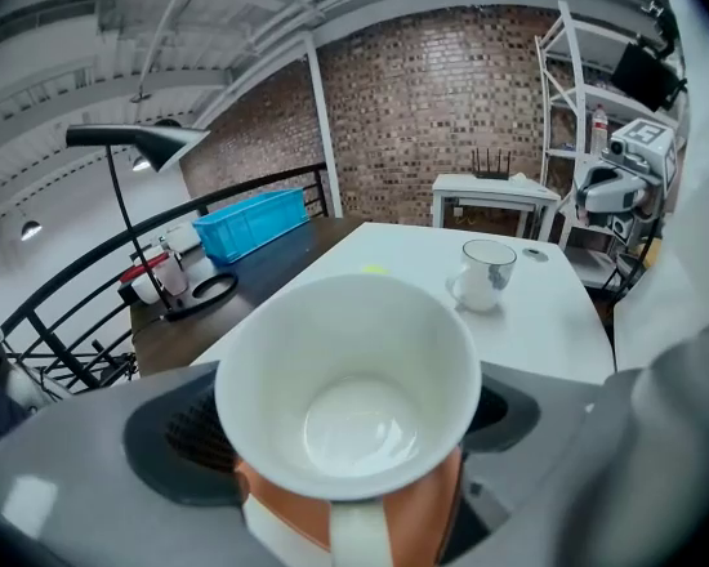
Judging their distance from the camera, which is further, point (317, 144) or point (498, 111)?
point (317, 144)

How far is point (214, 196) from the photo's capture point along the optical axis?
3.817 ft

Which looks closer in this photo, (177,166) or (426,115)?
(426,115)

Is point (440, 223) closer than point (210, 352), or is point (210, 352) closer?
point (210, 352)

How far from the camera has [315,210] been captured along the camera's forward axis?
2.542 meters

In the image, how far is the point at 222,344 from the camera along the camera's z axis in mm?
290

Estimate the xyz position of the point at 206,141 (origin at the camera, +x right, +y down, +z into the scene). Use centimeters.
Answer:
(-314.2, -301.6, 287.0)

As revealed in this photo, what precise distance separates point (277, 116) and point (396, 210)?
2134mm

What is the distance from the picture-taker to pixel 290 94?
1773 mm

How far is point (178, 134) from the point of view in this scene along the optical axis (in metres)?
0.243

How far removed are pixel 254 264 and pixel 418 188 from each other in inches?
75.85

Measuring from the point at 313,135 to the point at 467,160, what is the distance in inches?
71.17

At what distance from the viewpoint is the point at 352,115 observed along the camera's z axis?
1691mm

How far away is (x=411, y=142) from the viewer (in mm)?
1636

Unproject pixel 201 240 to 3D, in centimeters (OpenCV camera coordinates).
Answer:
(-59.8, -16.1, 62.6)

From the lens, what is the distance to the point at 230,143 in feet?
8.738

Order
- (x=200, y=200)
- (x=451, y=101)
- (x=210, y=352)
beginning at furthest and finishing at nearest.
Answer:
1. (x=451, y=101)
2. (x=200, y=200)
3. (x=210, y=352)

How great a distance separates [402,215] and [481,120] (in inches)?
50.00

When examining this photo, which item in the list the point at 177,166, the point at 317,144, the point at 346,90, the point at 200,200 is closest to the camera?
the point at 200,200

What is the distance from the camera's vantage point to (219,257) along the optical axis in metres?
0.598

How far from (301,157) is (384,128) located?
48.41 inches

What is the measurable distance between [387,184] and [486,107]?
4.151 feet

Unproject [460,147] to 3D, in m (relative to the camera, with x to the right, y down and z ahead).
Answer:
(1.021, -1.250, 1.465)
